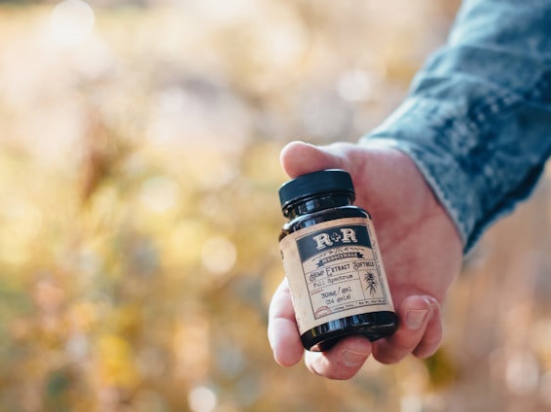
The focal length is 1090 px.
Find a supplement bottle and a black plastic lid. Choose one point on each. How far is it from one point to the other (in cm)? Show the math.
Supplement bottle: pixel (333, 262), depth ~ 53.7 cm
Black plastic lid: pixel (315, 186), depth ~ 54.5 cm
Gap across the image ~ 3.9 cm
Depth gap = 54.5 - 53.7 = 0.8 cm
Total distance = sqrt(gap across the image**2 + depth gap**2) = sqrt(3.9**2 + 0.8**2) = 4.0 cm
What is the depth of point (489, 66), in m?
0.62
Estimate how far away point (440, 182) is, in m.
0.60
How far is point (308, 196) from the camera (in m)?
0.55
